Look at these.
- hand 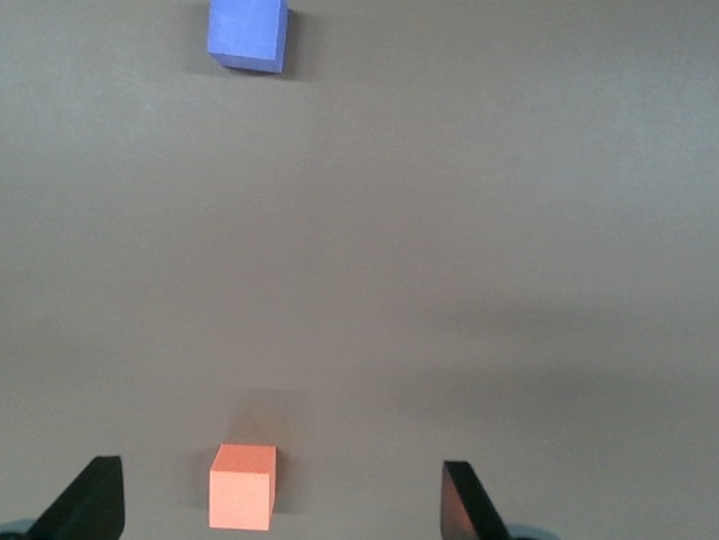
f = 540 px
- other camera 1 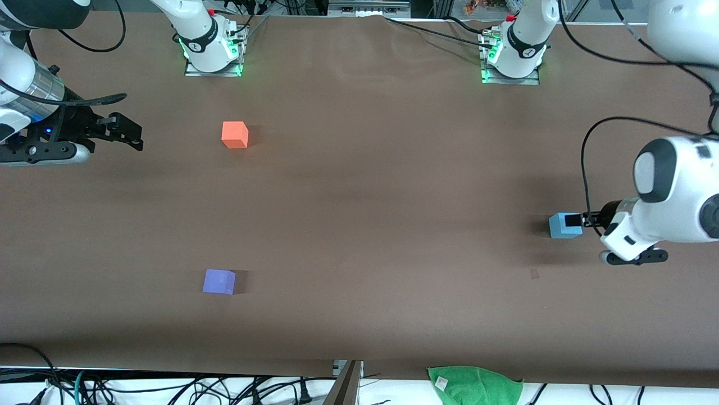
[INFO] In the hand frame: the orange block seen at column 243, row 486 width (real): 6.5 centimeters
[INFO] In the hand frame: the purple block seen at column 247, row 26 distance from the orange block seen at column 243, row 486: 42.3 centimeters
